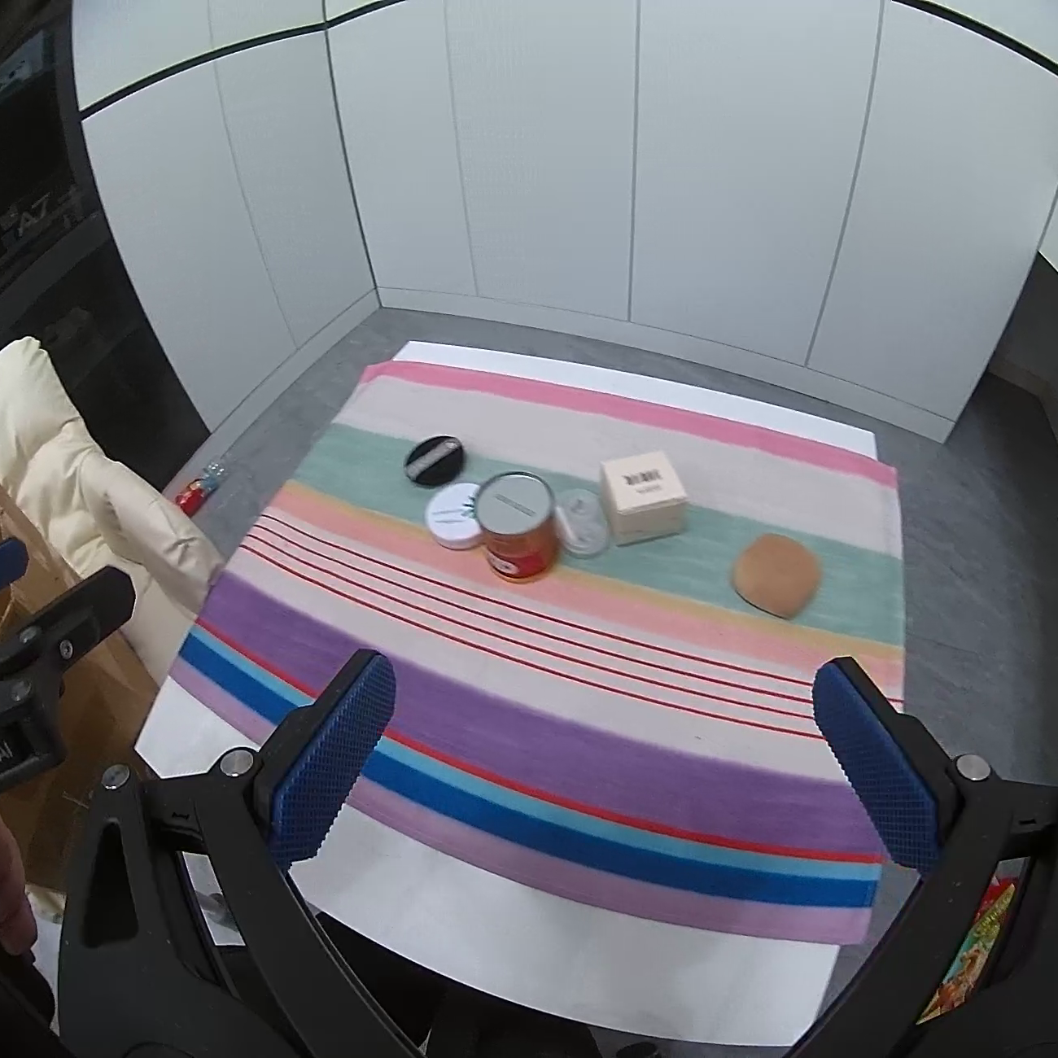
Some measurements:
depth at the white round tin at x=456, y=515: 15.0 inches
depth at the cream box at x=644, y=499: 13.9 inches
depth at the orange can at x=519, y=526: 12.7 inches
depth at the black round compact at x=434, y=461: 16.4 inches
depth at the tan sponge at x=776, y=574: 13.9 inches
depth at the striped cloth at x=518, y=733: 11.6 inches
